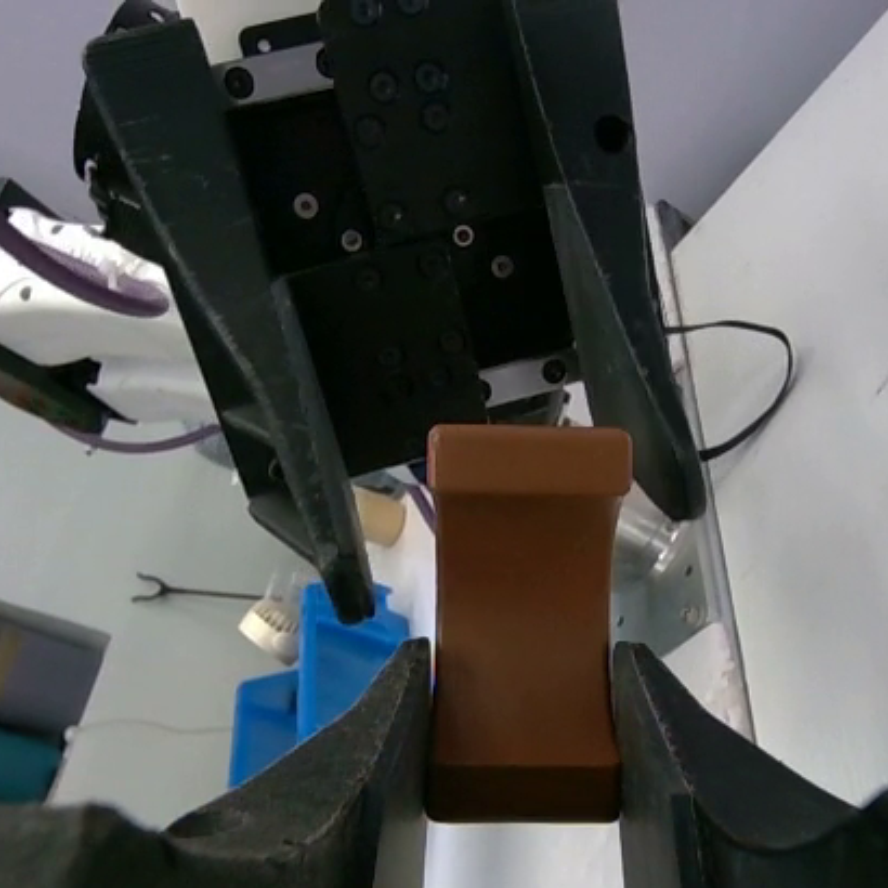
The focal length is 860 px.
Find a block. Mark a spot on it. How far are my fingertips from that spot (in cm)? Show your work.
Where the fingertips would meet: at (533, 636), depth ≈ 14.9 cm
Block: at (520, 650), depth ≈ 13.8 cm
Ahead = object depth - fingertip depth = 13.8 - 14.9 = -1.1 cm
Right of the fingertips ≈ -0.2 cm
Down from the fingertips ≈ 0.1 cm
Total distance = √(ahead² + right² + down²) = √((-1.1)² + (-0.2)² + 0.1²) = 1.1 cm
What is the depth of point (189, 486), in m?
2.485
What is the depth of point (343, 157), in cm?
18.2
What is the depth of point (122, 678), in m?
2.227
